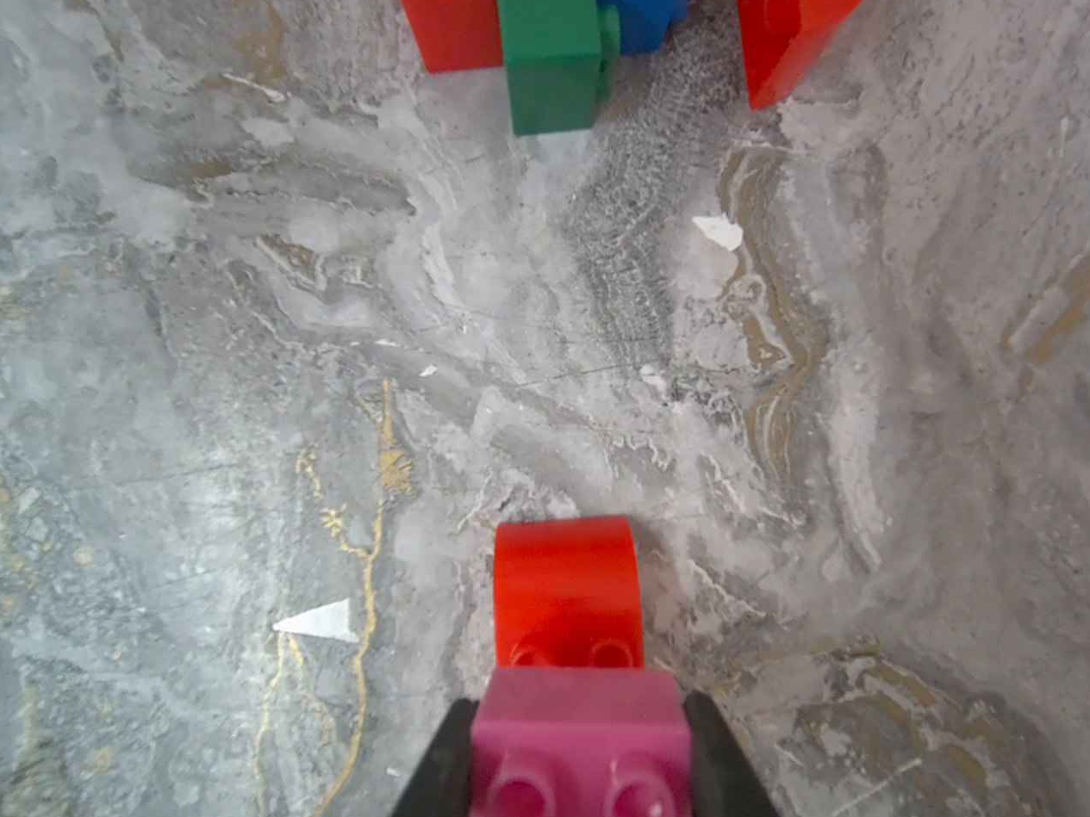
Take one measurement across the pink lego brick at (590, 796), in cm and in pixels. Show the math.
Real size ≈ 2.9 cm
Edges: (471, 796), (689, 796)
Size in pixels = 689 - 471 = 218 px
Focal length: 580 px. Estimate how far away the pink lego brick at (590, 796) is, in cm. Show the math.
Depth = focal length * real size / size in pixels = 580 * 2.9 / 218 = 7.7 cm
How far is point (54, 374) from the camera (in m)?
0.137
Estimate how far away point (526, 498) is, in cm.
14.2
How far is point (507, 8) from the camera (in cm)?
11.1
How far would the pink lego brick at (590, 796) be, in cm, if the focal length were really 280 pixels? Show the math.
Depth = focal length * real size / size in pixels = 280 * 2.9 / 218 = 3.7 cm
